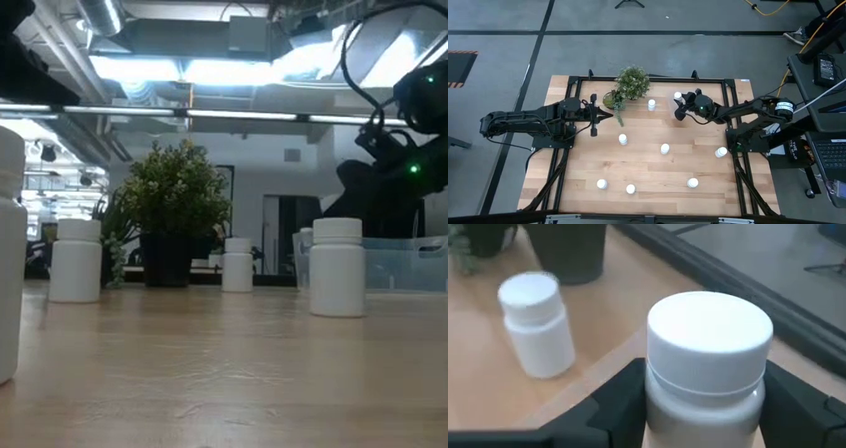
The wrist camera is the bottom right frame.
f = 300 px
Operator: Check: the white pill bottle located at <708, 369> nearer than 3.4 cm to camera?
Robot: no
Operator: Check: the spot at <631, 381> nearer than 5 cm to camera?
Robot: no
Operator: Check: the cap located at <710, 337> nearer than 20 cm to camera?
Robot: yes
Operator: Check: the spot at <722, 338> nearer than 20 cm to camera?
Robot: yes
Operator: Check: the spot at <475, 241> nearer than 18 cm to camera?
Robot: no
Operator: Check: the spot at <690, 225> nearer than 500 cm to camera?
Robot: yes
